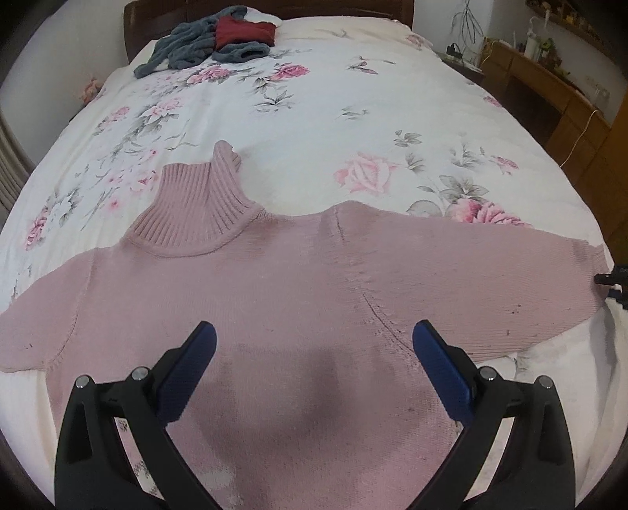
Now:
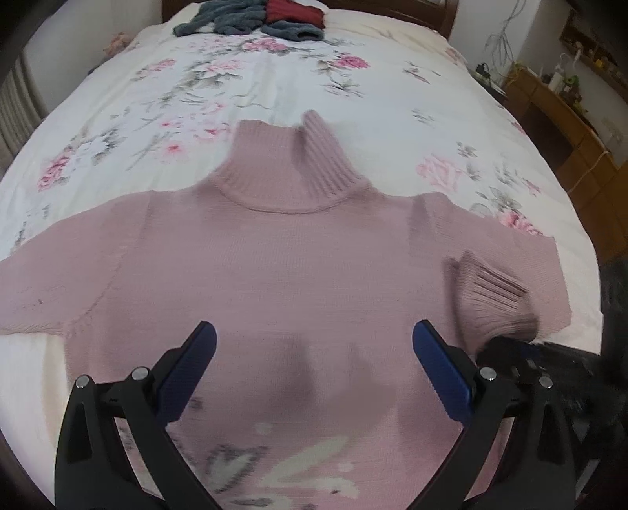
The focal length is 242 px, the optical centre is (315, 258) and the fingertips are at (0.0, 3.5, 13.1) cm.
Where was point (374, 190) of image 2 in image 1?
[268, 216]
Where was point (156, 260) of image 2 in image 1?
[97, 309]
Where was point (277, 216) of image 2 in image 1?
[182, 260]
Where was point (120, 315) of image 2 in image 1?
[79, 353]
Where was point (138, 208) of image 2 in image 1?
[87, 265]
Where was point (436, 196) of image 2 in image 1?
[345, 206]
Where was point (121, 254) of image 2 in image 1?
[78, 304]
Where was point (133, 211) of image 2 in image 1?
[83, 267]
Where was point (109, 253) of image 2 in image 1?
[70, 304]
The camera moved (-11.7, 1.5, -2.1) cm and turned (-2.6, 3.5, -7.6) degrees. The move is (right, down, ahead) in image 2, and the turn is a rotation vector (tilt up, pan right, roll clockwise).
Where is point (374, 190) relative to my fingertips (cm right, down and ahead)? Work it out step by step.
In image 1: (268, 216)
Lens distortion: small
Without the rotation = (268, 216) rotated by (2.6, -3.5, 7.6) degrees = (259, 197)
Disparity in x = 259 - 374 = -115 px
Pixels from centre = 259 - 315 = -56 px
Depth = (focal length * move right - pixels from centre * move ahead) / disparity = (242 * (-11.7) - (-56) * (-2.1)) / (-115) = (-2831.4 - 117.6) / (-115) = -2949 / (-115) = 25.6 cm
Right of the camera ≈ 6.6 cm
Down from the camera ≈ -7.6 cm
From the fingertips = (right, down, depth) - fingertips = (6.6, -7.6, 25.6) - (0.0, 3.5, 13.1) = (6.6, -11.1, 12.5) cm
Is that point where the fingertips would close? no
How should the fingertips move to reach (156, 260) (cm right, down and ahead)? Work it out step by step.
In image 1: (97, 309)
Lens distortion: too large to triangulate
Estimated depth ≈ 19.6 cm
Right of the camera ≈ -15.3 cm
Down from the camera ≈ 0.2 cm
From the fingertips = (right, down, depth) - fingertips = (-15.3, 0.2, 19.6) - (0.0, 3.5, 13.1) = (-15.3, -3.3, 6.5) cm
Is that point where the fingertips would close? no
